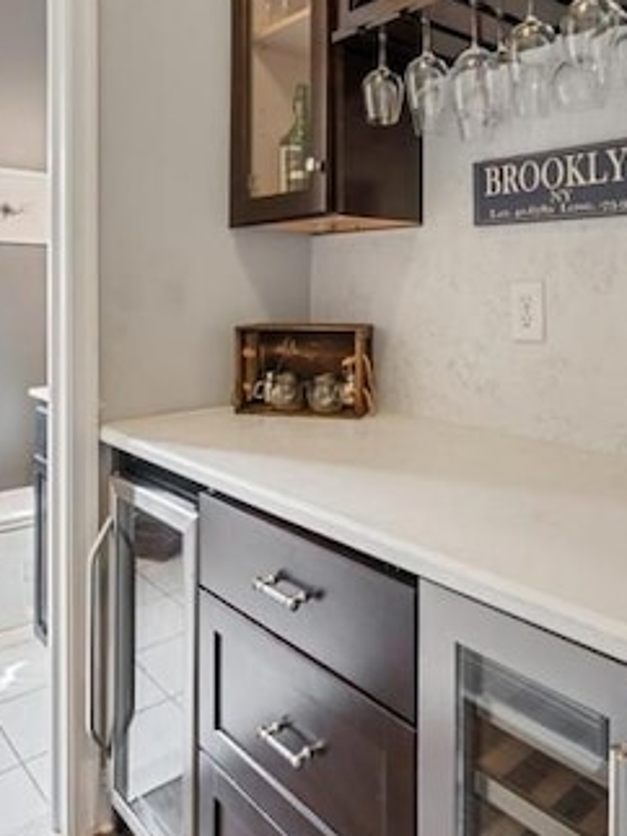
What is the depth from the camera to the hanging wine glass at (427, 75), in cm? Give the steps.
Edges: (423, 14), (423, 136)
Physical size parallel to the image plane: about 23.8 cm
Apparent size = 136 - 14 = 122 px
Focal length: about 730 px
Depth = focal length * physical size / apparent size = 730 * 23.8 / 122 = 142.4 cm
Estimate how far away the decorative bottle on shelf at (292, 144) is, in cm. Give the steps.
Edges: (295, 85), (294, 192)
Physical size parallel to the image plane: about 25.3 cm
Apparent size = sqrt((295 - 294)^2 + (192 - 85)^2) = 107 px
Depth = focal length * physical size / apparent size = 730 * 25.3 / 107 = 172.6 cm
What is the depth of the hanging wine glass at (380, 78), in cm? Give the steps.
Edges: (378, 29), (389, 126)
Physical size parallel to the image plane: about 20.3 cm
Apparent size = sqrt((389 - 378)^2 + (126 - 29)^2) = 98 px
Depth = focal length * physical size / apparent size = 730 * 20.3 / 98 = 151.2 cm
